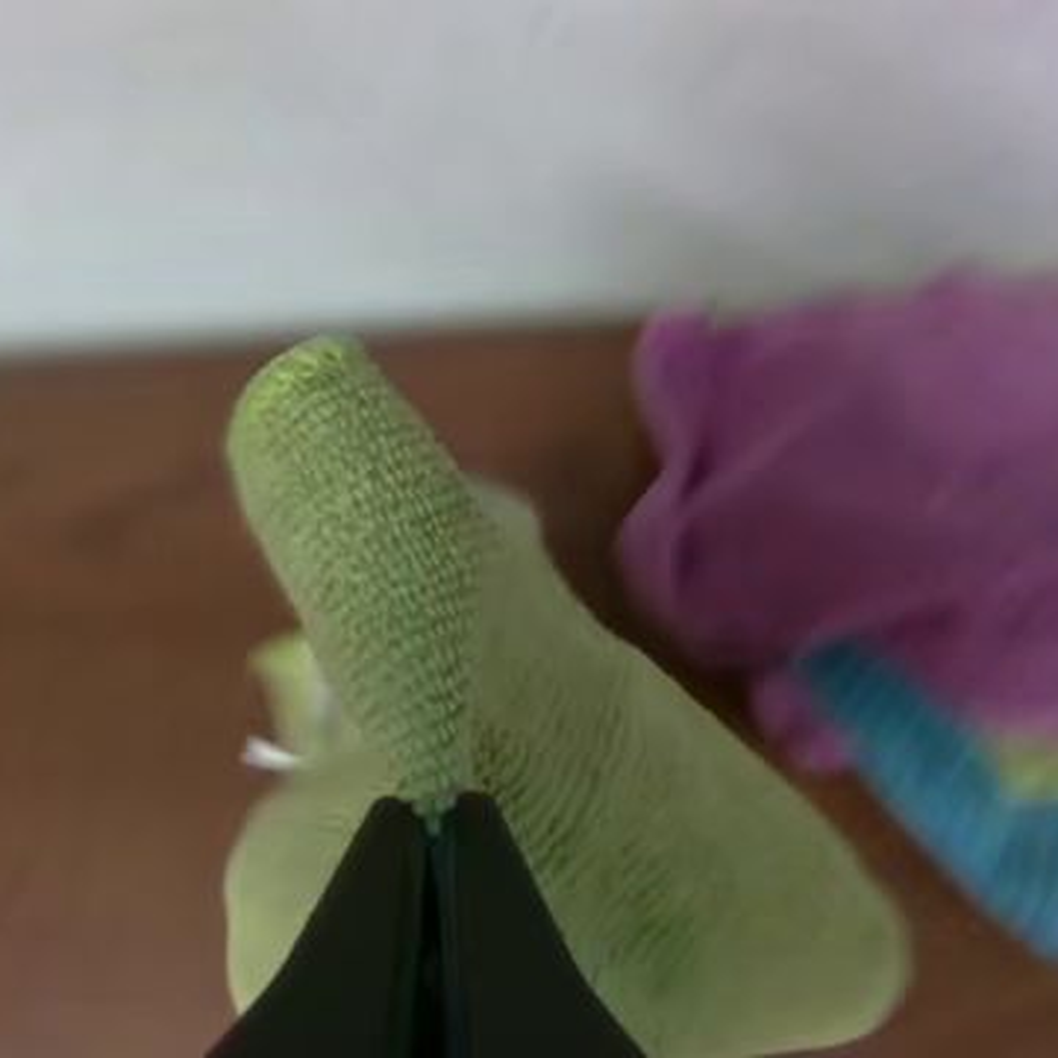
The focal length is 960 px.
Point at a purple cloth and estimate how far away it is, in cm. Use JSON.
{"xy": [953, 495], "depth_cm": 31.3}
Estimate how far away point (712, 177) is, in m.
0.43
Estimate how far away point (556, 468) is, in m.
0.43
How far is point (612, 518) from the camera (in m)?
0.42
